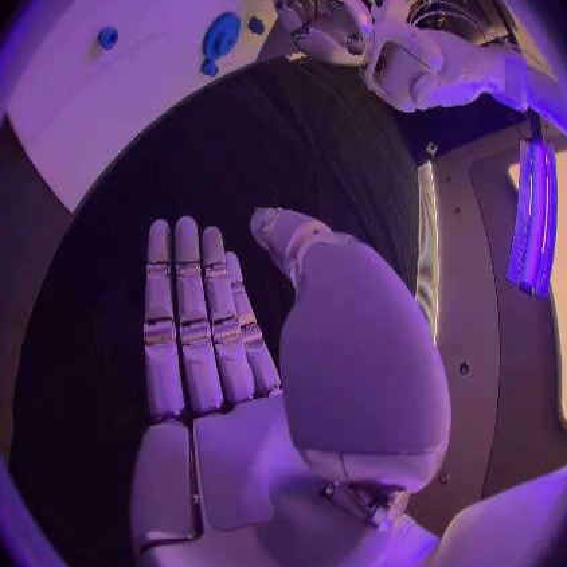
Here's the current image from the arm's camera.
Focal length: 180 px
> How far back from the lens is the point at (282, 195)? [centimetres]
I'd say 63.0 cm.
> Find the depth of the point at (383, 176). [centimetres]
That's 119.3 cm.
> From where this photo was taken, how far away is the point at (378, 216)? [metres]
The point at (378, 216) sits about 1.051 m away.
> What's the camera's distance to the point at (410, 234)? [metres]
Roughly 1.373 m from the viewpoint.
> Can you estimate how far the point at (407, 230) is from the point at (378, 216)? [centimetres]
Close to 55.8 cm.
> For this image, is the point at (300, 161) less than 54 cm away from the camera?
no
